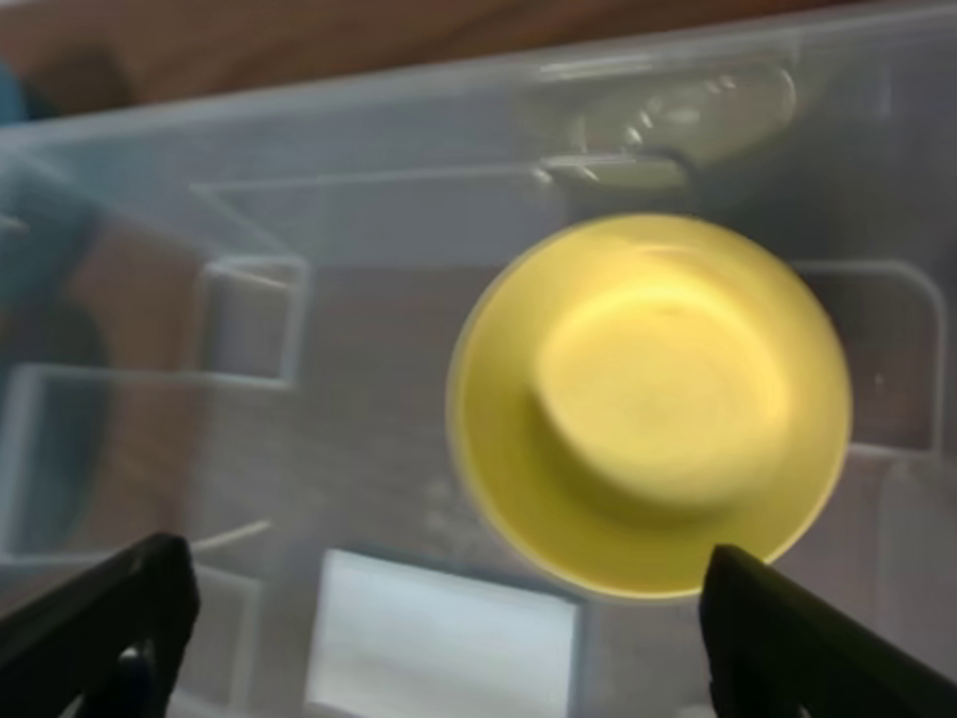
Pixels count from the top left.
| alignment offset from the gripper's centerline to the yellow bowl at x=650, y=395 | 0.06m to the right and 0.02m down |
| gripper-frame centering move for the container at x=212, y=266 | 0.13m to the left and 0.04m down |
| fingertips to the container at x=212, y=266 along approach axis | 0.29m |
